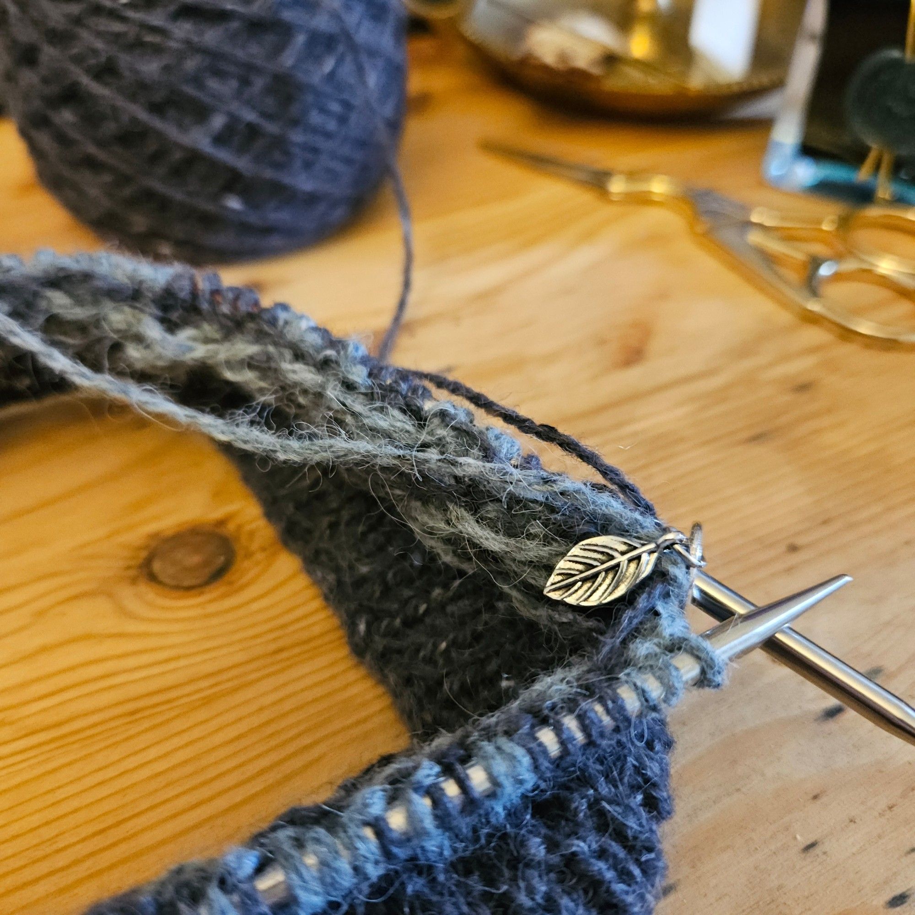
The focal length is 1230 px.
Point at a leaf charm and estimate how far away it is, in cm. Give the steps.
Pixel: (613, 567)
Endpoints: (543, 589), (699, 538)
Span in pixels = sqrt((699 - 543)**2 + (589 - 538)**2) = 164 px
Real span ~ 2.2 cm
Distance from the camera = focal length * real span / span in pixels = 1230 * 2.2 / 164 = 16.5 cm
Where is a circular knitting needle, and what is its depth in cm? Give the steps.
Pixel: (628, 693)
Endpoints: (262, 895), (848, 579)
Span in pixels = sqrt((848 - 262)**2 + (895 - 579)**2) = 666 px
Real span ~ 8.7 cm
Distance from the camera = focal length * real span / span in pixels = 1230 * 8.7 / 666 = 16.1 cm
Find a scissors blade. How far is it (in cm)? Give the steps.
Pixel: (552, 164)
Endpoints: (480, 143), (608, 181)
Span in pixels = sqrt((608 - 480)**2 + (181 - 143)**2) = 134 px
Real span ~ 3.4 cm
Distance from the camera = focal length * real span / span in pixels = 1230 * 3.4 / 134 = 31.2 cm
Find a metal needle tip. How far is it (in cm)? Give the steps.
Pixel: (766, 620)
Endpoints: (712, 646), (849, 576)
Span in pixels = sqrt((849 - 712)**2 + (646 - 576)**2) = 154 px
Real span ~ 2.1 cm
Distance from the camera = focal length * real span / span in pixels = 1230 * 2.1 / 154 = 16.8 cm
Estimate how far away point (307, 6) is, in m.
0.24
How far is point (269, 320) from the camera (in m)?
0.21
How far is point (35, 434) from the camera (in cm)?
23.1
